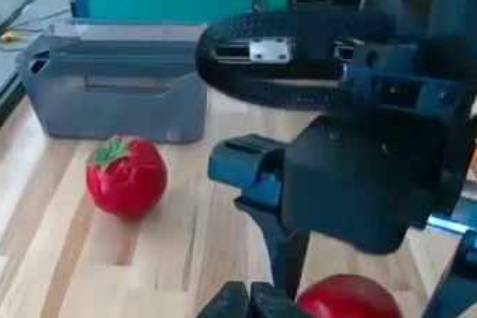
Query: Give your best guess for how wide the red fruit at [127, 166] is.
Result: Approx. 6 cm.
